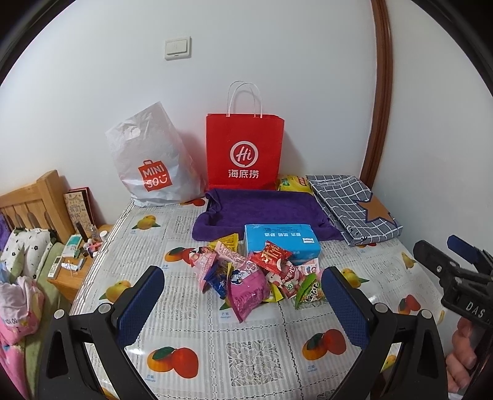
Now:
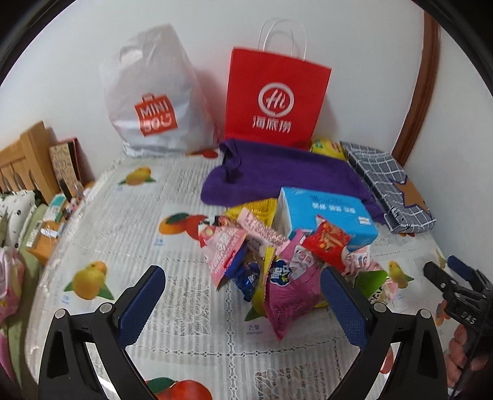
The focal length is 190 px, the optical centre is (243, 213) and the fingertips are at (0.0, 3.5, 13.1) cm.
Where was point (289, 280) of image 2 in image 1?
[242, 281]
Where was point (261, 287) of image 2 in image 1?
[226, 287]
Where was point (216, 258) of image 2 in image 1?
[201, 273]
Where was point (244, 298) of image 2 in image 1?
[220, 297]
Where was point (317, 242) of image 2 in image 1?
[259, 257]
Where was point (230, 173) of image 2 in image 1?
[212, 217]
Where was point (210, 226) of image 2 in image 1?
[196, 253]
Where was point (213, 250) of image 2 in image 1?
[199, 268]
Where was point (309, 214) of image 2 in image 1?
[261, 240]
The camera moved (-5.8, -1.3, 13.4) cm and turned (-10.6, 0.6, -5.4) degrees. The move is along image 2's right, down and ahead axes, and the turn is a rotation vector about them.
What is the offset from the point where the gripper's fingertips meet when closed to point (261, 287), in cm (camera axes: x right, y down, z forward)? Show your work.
In image 1: (226, 287)
Lens distortion: small
Corrected for the turn = (226, 287) rotated by (10.6, -0.6, 5.4) degrees = (220, 247)
Parallax in x = 220 − 261 = -41 px
Pixels from centre = 220 − 243 = -23 px
Depth = (focal length × move right − pixels from centre × move ahead) ÷ parallax = (190 × (-5.8) − (-23) × 13.4) ÷ (-41) = (-1102 − (-308.2)) ÷ (-41) = -793.8 ÷ (-41) = 19.4 cm
Right of the camera ≈ 2.0 cm
Down from the camera ≈ 8.0 cm
From the fingertips = (right, down, depth) − fingertips = (2.0, 8.0, 19.4) − (0.0, 3.5, 13.1) = (2.0, 4.5, 6.3) cm
Would the fingertips close on that exact spot? no
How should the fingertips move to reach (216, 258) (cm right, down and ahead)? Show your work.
In image 1: (201, 273)
Lens distortion: too large to triangulate
Depth by eye ≈ 21.4 cm
Right of the camera = (x − centre x) × depth ÷ focal length = (216 − 243) × 21.4 ÷ 190 = -3.0 cm
Down from the camera = (y − centre y) × depth ÷ focal length = (258 − 213) × 21.4 ÷ 190 = 5.1 cm
From the fingertips = (right, down, depth) − fingertips = (-3.0, 5.1, 21.4) − (0.0, 3.5, 13.1) = (-3.0, 1.6, 8.3) cm
Would the fingertips close on that exact spot? no
